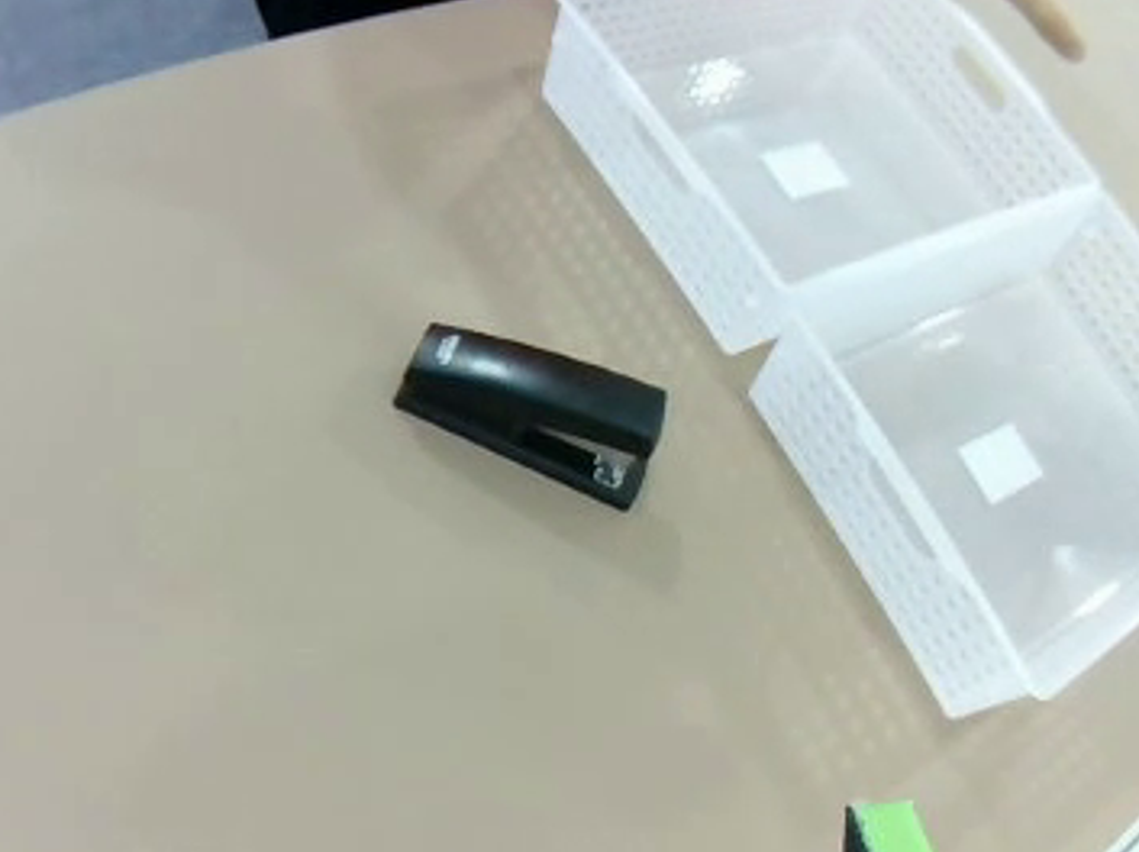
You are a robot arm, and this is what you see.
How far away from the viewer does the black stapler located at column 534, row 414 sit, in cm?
50.0
